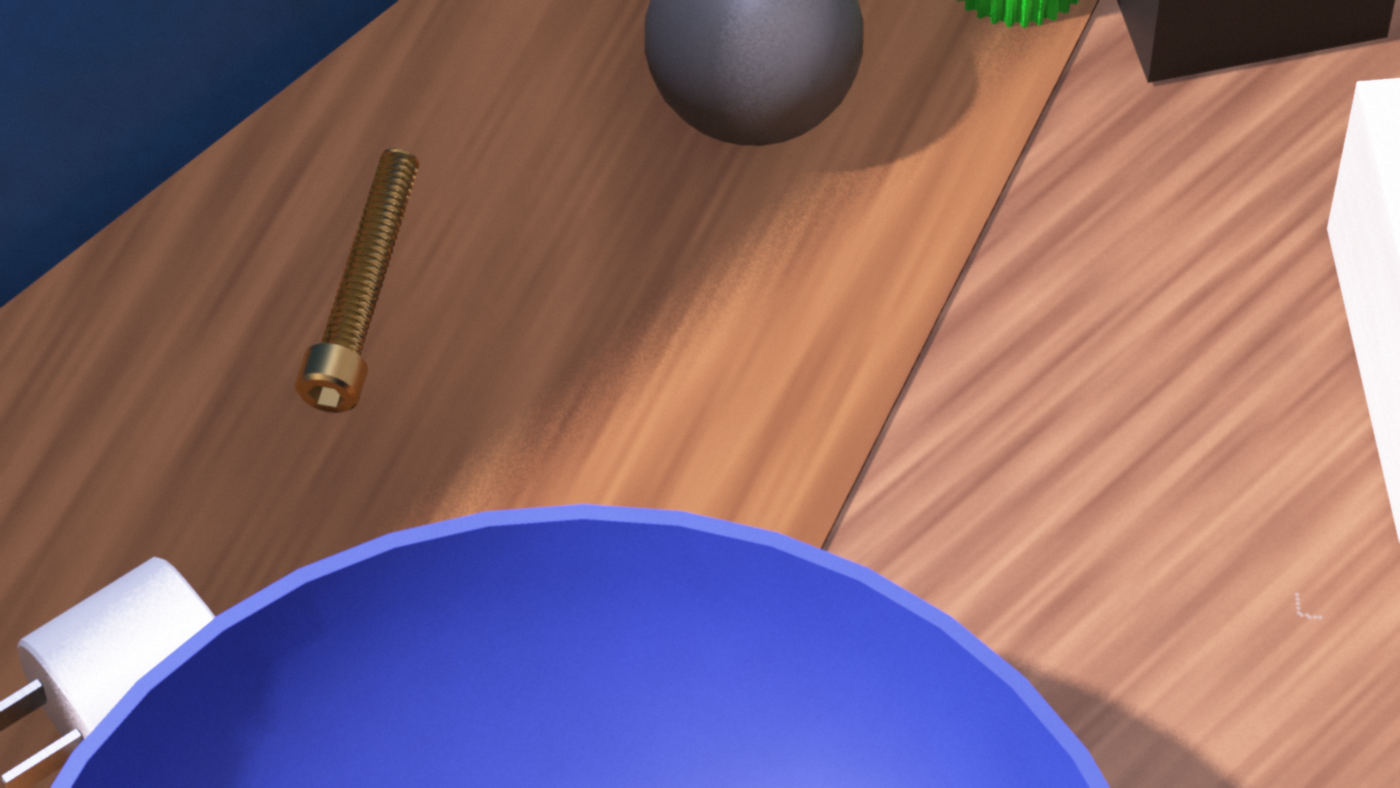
Prompt: Say the depth of the bolt at (358, 291). A rough figure will do.
Response: Roughly 31 inches

Prompt: Depth to the point at (1083, 688), please. A rough figure will do.
Response: Roughly 30 inches

Prompt: The point at (1384, 631) — depth? A rough figure will do.
Response: Roughly 30 inches

Prompt: Length of the straight line joining the point at (1017, 333) and the point at (559, 334)? A rough figure will do.
Response: Roughly 3 inches

Prompt: How long would a straight line from the bolt at (358, 291) to the point at (281, 736) be? A rough figure will do.
Response: Roughly 4 inches

